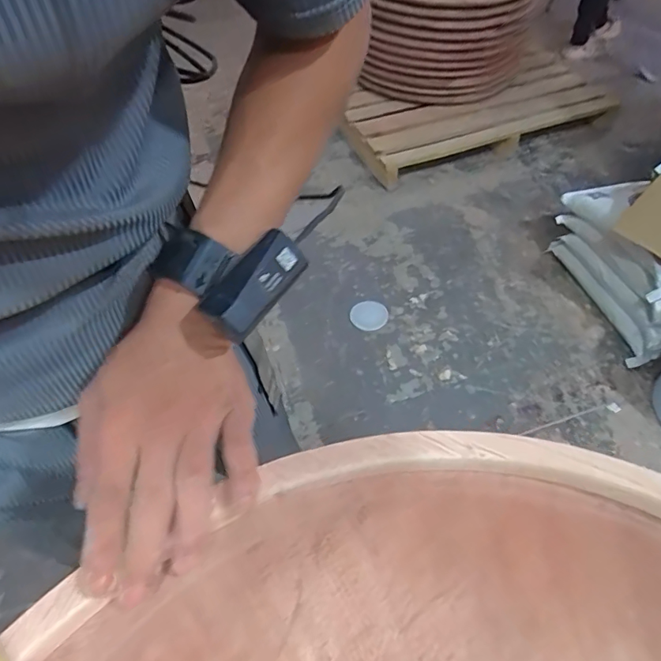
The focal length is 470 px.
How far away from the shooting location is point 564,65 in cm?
216.9

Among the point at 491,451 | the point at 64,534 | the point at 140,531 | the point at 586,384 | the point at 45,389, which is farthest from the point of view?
the point at 586,384

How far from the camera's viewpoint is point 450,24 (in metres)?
2.16

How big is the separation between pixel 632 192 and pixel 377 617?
1.49m

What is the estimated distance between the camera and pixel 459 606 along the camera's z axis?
0.25 metres

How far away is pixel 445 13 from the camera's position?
7.144ft

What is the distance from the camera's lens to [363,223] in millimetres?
1787

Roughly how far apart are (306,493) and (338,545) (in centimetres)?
3.6

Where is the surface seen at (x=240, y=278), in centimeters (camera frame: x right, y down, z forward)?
(-5.3, -3.0, 28.0)

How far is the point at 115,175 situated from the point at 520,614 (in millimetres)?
338

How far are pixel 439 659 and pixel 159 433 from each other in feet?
0.62

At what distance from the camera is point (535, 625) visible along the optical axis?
24.1 centimetres

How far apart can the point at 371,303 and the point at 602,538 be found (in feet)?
4.12

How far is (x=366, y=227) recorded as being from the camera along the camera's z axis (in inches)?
70.14

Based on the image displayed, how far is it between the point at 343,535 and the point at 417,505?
48 mm

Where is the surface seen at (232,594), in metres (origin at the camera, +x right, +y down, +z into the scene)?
(-0.053, 0.144, 0.254)

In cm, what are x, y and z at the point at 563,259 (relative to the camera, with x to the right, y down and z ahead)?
(78.7, -23.9, 158.8)

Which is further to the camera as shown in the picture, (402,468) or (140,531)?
(402,468)

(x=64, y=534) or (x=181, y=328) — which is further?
(x=64, y=534)

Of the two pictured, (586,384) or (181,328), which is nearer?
(181,328)

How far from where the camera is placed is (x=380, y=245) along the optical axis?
5.584ft

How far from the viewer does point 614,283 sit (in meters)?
1.40

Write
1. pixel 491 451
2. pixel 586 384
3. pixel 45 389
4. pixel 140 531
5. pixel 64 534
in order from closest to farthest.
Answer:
1. pixel 140 531
2. pixel 491 451
3. pixel 45 389
4. pixel 64 534
5. pixel 586 384
